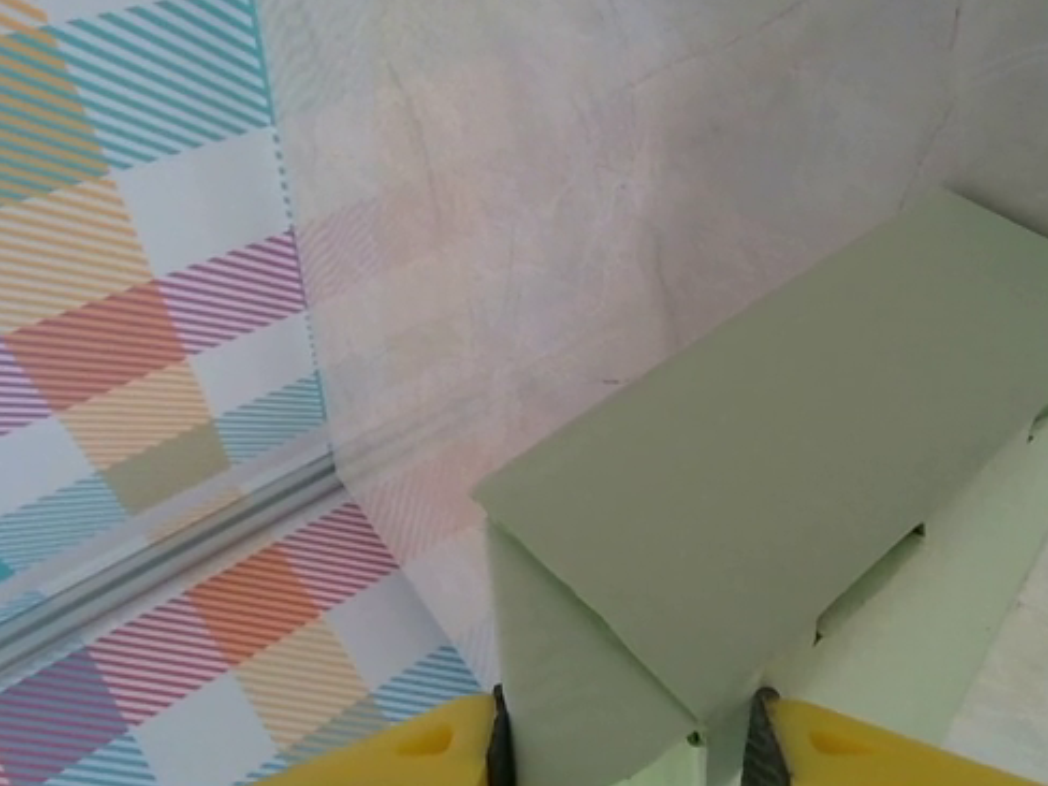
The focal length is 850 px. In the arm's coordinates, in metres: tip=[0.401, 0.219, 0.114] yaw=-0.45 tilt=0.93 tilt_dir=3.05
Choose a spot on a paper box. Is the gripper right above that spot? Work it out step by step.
Paper box: pixel (847, 421)
Spot straight below the gripper: (996, 458)
Gap right in the picture ≈ -0.010 m
Gap up in the picture ≈ 0.015 m
Picture right, in the arm's axes = (cos(yaw), sin(yaw)) = (cos(-0.45), sin(-0.45)) = (0.900, -0.435)
Picture up, in the arm's axes = (-sin(yaw), cos(yaw)) = (0.435, 0.900)
Move = gap right · picture right + gap up · picture up = -0.010 · (0.900, -0.435) + 0.015 · (0.435, 0.900) = (-0.002, 0.018) m
Goal = tip + move = (0.401, 0.219) + (-0.002, 0.018) = (0.399, 0.237) m
Distance to move = √((-0.002)² + 0.018²) = 0.018 m
Lined up (within 0.02 m)? 0.018 < 0.02, so yes
